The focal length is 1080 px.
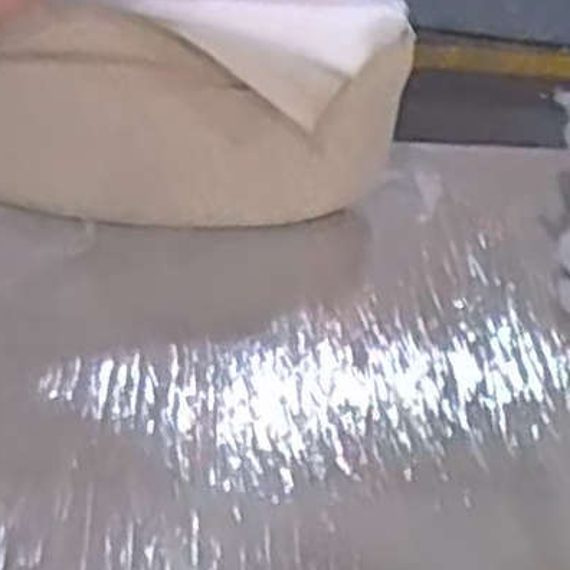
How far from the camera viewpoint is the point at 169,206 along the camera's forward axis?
1037 mm

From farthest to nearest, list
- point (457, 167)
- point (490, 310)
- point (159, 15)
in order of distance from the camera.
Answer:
point (457, 167)
point (490, 310)
point (159, 15)

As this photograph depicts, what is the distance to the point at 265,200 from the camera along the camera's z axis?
3.383ft

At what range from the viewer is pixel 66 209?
1.03 m

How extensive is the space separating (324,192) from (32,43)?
30.3cm

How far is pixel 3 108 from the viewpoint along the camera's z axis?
3.178ft

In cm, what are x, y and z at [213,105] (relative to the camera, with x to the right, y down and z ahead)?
(-6.4, -16.2, 96.8)

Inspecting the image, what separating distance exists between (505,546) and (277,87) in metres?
0.43

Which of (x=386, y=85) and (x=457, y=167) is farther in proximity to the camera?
(x=457, y=167)

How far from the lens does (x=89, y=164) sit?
3.307 ft

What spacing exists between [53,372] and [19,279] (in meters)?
0.09

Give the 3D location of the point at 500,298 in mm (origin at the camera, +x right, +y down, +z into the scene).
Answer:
(198, 12, 1018)

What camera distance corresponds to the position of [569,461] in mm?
930

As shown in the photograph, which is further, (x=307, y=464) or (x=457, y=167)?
(x=457, y=167)

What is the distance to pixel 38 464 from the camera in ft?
2.75

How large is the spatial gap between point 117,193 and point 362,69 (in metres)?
0.26

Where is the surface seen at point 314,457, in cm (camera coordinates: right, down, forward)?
(2.4, 14.4, 92.3)

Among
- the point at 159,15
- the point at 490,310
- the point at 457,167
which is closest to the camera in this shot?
the point at 159,15

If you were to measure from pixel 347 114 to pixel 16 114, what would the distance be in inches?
11.88

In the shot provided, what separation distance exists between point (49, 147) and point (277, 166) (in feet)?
0.70

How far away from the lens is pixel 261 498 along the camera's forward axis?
89.3cm

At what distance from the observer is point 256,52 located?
3.082 ft

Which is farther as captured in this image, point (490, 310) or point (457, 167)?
point (457, 167)
